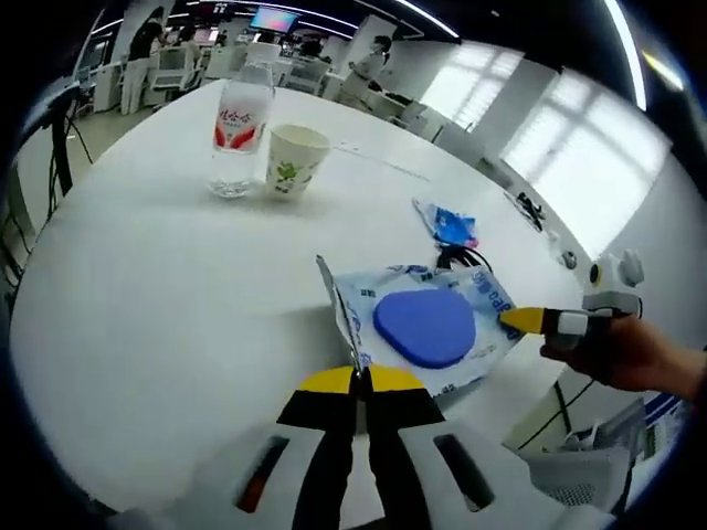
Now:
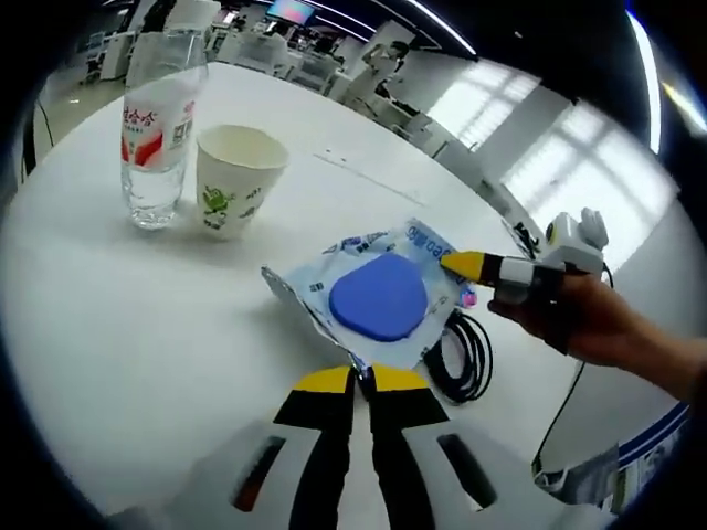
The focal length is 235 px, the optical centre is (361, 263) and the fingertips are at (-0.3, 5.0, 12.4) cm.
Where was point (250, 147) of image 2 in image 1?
[305, 136]
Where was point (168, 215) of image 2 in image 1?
[245, 187]
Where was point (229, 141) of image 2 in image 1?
[293, 133]
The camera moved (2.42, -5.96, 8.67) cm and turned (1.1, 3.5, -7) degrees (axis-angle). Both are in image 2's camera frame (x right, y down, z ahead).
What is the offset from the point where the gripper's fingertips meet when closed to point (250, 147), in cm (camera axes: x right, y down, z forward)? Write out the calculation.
Same point in image 1: (305, 136)
Lens distortion: too large to triangulate
Depth ~ 16.0 cm
Right of the camera ~ -9.1 cm
Down from the camera ~ -9.5 cm
Offset = (right, down, depth) - fingertips = (-9.1, -9.5, 16.0) - (-0.3, 5.0, 12.4) = (-8.8, -14.5, 3.6) cm
Between the fingers? no
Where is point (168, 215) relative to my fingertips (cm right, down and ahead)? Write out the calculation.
Same point in image 1: (245, 187)
Lens distortion: too large to triangulate
Depth ~ 14.5 cm
Right of the camera ~ -16.3 cm
Down from the camera ~ -4.0 cm
Offset = (right, down, depth) - fingertips = (-16.3, -4.0, 14.5) - (-0.3, 5.0, 12.4) = (-16.0, -9.0, 2.1) cm
Between the fingers? no
